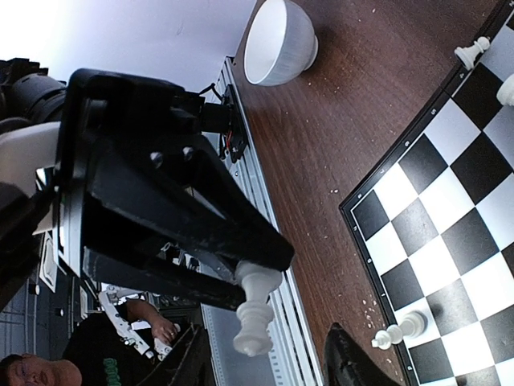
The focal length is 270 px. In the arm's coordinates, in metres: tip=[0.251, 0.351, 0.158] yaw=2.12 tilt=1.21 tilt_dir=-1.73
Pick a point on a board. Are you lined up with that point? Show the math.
Board: at (429, 217)
Where the gripper would land if lowered vertically: (437, 290)
Error right in the image ≈ -0.002 m
Error up in the image ≈ 0.050 m
Image right, in the arm's axes = (cos(yaw), sin(yaw)) = (cos(2.12), sin(2.12)) = (-0.522, 0.853)
Image up, in the arm's axes = (-sin(yaw), cos(yaw)) = (-0.853, -0.522)
Move = error right * image right + error up * image up = -0.002 * (-0.522, 0.853) + 0.050 * (-0.853, -0.522) = (-0.042, -0.028) m
Target = tip + move = (0.251, 0.351) + (-0.042, -0.028) = (0.209, 0.323) m
Distance to move = sqrt((-0.042)^2 + (-0.028)^2) = 0.050 m
Lined up (within 0.02 m)? 0.050 >= 0.02, so no
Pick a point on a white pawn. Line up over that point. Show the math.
White pawn: at (413, 326)
Where the gripper would land if lowered vertically: (437, 290)
Error right in the image ≈ -0.015 m
Error up in the image ≈ -0.024 m
Image right, in the arm's axes = (cos(yaw), sin(yaw)) = (cos(2.12), sin(2.12)) = (-0.522, 0.853)
Image up, in the arm's axes = (-sin(yaw), cos(yaw)) = (-0.853, -0.522)
Move = error right * image right + error up * image up = -0.015 * (-0.522, 0.853) + (-0.024) * (-0.853, -0.522) = (0.028, 0.000) m
Target = tip + move = (0.251, 0.351) + (0.028, 0.000) = (0.279, 0.351) m
Distance to move = sqrt(0.028^2 + 0.000^2) = 0.028 m
Lined up before the move (within 0.02 m)? 0.028 >= 0.02, so no
